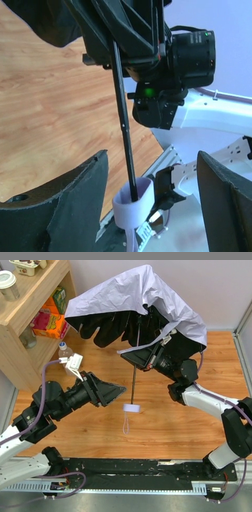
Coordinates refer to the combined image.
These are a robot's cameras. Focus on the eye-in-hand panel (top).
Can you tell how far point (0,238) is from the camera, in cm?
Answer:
Maybe 5.2 centimeters.
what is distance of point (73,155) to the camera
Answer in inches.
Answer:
Approximately 21.8 inches.
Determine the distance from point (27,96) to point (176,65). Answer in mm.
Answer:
That's roughly 384 millimeters.
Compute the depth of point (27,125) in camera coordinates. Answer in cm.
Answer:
51.0 centimeters from the camera.
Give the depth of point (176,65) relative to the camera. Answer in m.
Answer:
That's 0.282 meters.
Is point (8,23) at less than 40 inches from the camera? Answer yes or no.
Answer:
yes
